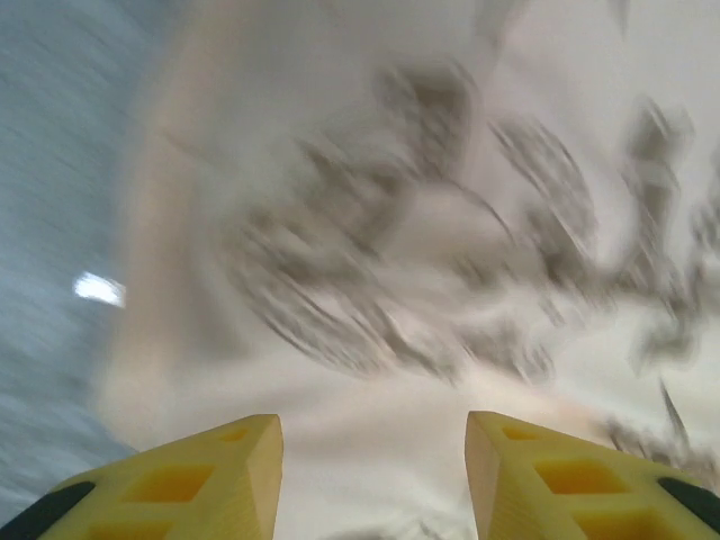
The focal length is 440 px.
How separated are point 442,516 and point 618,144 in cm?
15.6

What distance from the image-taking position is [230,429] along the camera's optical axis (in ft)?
0.270

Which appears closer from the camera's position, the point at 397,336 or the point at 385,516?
the point at 397,336

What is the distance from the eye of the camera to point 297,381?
139 mm

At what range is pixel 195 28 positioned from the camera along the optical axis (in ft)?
0.321

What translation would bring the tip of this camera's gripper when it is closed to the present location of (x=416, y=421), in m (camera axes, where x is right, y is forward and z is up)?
(0.017, 0.066, -0.019)

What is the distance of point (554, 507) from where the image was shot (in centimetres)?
5.6

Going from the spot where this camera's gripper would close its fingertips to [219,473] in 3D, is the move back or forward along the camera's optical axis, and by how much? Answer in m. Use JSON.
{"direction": "back", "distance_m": 0.026}

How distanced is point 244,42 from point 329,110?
0.025m

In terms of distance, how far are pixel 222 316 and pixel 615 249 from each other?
13.2 centimetres

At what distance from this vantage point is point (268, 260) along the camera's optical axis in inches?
4.81

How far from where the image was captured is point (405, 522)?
177mm

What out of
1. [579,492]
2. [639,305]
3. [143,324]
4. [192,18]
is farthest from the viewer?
[639,305]

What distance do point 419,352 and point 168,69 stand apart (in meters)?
0.108

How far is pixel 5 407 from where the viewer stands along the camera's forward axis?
0.118 metres

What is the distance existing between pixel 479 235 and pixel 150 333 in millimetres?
100

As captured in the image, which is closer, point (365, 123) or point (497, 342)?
point (365, 123)

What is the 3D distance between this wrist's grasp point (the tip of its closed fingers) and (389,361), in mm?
53

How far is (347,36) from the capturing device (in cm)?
10.6

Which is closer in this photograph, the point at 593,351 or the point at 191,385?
the point at 191,385

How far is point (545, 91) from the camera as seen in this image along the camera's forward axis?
12.5 cm

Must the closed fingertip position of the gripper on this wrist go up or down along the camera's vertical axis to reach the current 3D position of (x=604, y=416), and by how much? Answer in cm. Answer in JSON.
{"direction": "down", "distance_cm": 2.7}

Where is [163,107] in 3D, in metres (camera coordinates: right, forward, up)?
(-0.047, 0.102, 0.038)

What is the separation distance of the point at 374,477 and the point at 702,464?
6.87 inches

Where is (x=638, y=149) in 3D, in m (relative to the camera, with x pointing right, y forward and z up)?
(0.087, 0.140, 0.039)

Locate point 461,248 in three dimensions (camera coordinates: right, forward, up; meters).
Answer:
(0.030, 0.137, 0.007)

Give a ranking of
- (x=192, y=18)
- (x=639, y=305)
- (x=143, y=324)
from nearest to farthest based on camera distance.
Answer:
1. (x=192, y=18)
2. (x=143, y=324)
3. (x=639, y=305)
